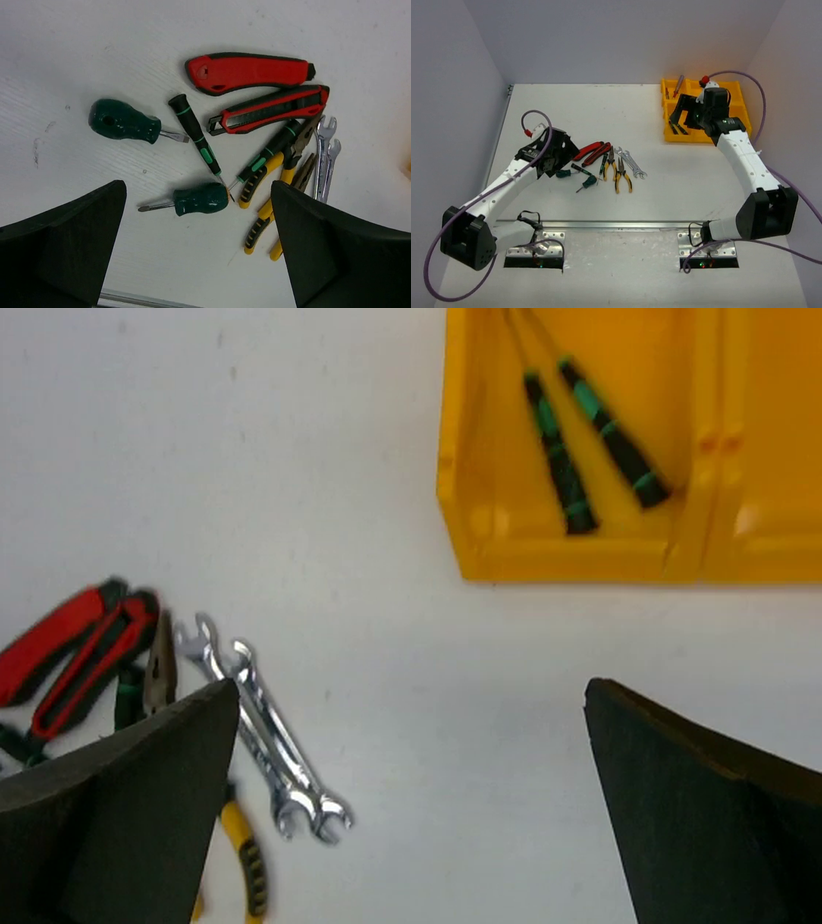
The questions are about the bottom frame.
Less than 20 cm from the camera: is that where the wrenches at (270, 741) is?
No.
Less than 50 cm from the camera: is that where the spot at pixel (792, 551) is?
Yes.
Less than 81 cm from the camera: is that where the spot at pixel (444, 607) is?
Yes.
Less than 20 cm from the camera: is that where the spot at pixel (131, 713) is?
No.
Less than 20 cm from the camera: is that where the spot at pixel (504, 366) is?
No.
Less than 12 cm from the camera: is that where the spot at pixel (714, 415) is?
No.
